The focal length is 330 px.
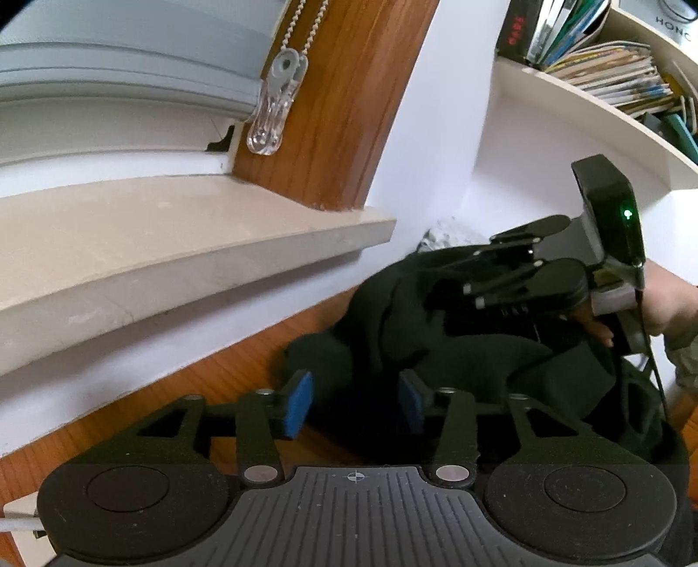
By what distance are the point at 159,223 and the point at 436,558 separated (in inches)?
6.80

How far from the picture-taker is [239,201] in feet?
0.704

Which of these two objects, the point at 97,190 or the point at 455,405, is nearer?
the point at 455,405

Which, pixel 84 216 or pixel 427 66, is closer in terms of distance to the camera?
pixel 84 216

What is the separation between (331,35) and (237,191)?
0.480 ft

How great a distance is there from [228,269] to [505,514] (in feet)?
0.500

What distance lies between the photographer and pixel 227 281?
0.159 m

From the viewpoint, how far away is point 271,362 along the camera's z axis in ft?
0.840

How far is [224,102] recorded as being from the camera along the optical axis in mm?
197

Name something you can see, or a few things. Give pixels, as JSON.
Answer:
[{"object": "black garment", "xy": [458, 349]}, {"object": "wooden floor", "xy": [196, 387]}]

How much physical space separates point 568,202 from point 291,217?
745 millimetres

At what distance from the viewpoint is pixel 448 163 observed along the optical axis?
54.2 centimetres

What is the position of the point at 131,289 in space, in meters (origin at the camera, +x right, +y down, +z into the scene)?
(-0.087, -0.001, 0.106)

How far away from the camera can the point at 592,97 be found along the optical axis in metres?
0.408

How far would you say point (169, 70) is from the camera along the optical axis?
144 millimetres

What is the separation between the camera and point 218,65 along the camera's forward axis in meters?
0.176

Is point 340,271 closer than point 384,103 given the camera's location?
No

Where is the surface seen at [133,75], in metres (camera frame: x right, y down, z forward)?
(-0.129, -0.126, 0.125)
